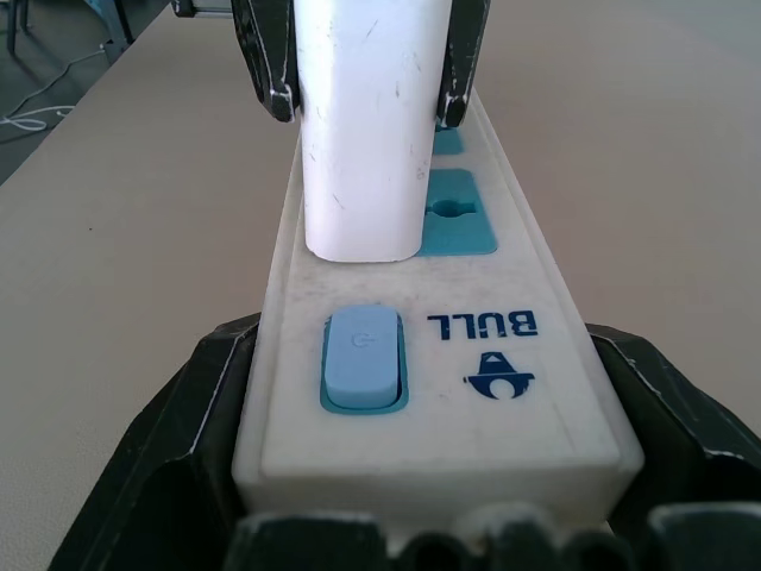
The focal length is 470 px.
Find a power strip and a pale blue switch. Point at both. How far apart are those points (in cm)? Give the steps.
Power strip: pixel (473, 445), depth: about 6.4 cm
Pale blue switch: pixel (360, 363), depth: about 6.9 cm
Difference across the image: about 1.9 cm
Depth difference = 6.9 - 6.4 = 0.5 cm
Total distance = sqrt(difference across the image^2 + depth difference^2) = sqrt(1.9^2 + 0.5^2) = 2.0 cm
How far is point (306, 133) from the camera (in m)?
0.08
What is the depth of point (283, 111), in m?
0.07
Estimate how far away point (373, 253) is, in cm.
8.6
